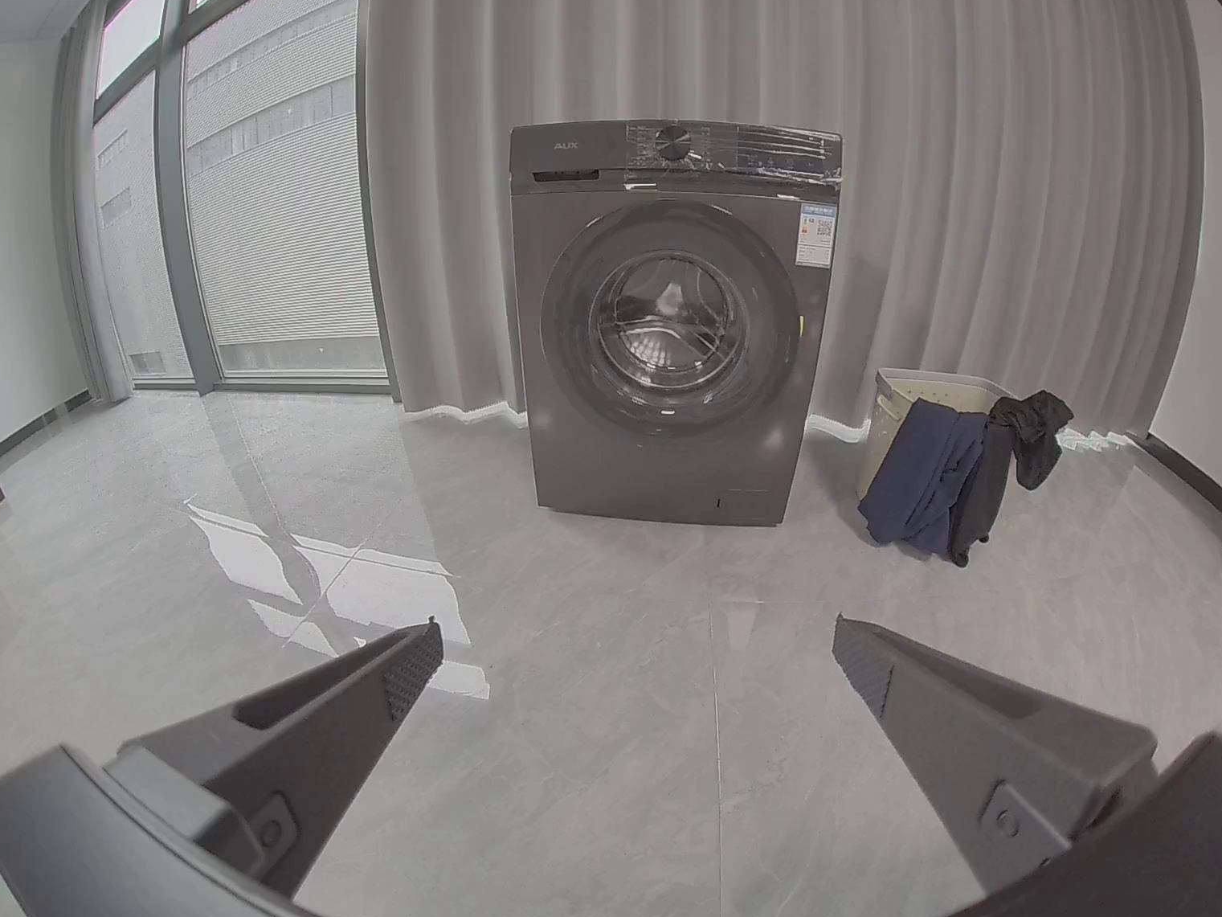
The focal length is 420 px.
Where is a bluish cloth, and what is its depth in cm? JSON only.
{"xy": [937, 446], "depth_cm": 75.1}
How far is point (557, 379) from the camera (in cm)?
85.1
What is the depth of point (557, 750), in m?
0.511
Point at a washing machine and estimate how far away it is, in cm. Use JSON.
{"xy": [669, 249], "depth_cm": 71.9}
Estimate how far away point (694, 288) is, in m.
0.756
